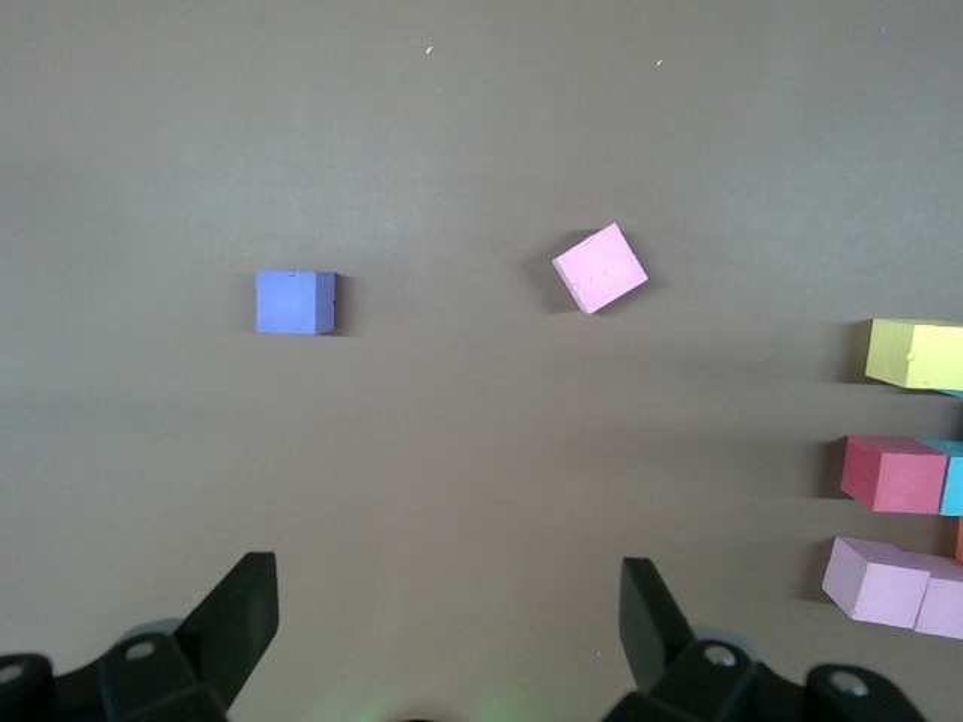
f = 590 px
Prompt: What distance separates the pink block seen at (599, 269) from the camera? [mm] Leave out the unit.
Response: 530

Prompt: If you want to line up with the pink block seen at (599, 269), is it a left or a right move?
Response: right

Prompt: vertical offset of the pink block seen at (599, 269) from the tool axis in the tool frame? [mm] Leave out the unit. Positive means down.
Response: -118

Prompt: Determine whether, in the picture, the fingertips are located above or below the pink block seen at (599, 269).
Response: below

